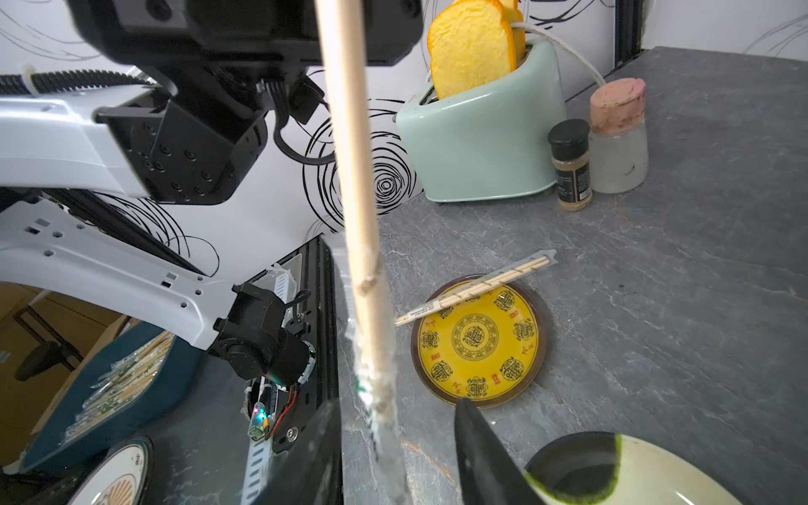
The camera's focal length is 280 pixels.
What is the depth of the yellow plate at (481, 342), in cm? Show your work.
True size: about 13.8 cm
Edges: (420, 376), (541, 329)
Apparent size = sqrt((541 - 420)^2 + (376 - 329)^2) = 130 px
Depth = focal length * true size / apparent size = 280 * 13.8 / 130 = 29.7 cm
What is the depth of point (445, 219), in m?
0.489
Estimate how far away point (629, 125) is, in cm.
30.7
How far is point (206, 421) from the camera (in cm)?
45.6
